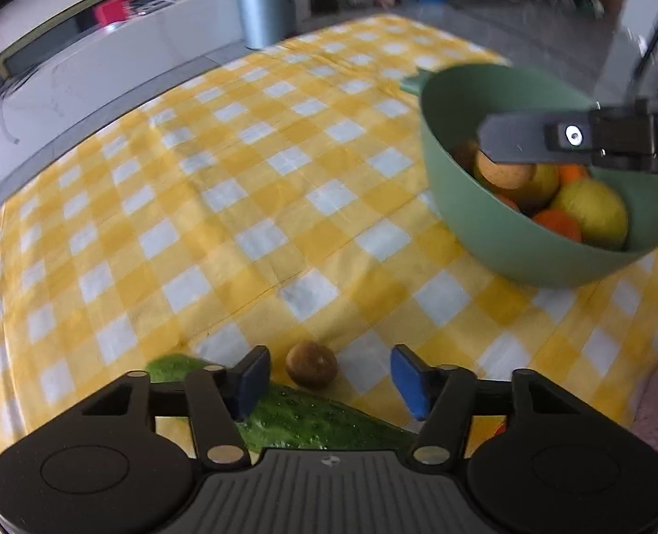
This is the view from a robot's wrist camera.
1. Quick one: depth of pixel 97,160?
30.9 centimetres
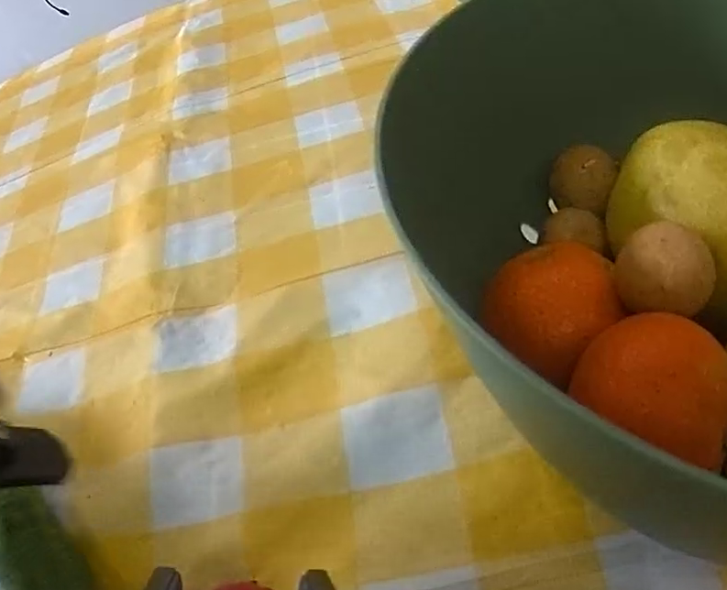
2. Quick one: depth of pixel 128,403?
22.5 centimetres
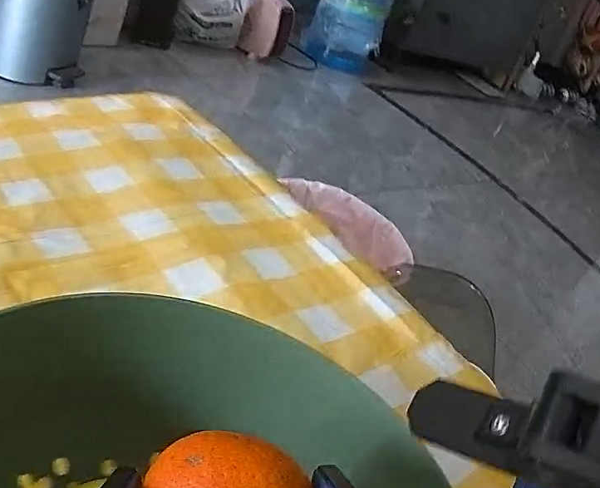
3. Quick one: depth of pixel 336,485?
12.3 centimetres
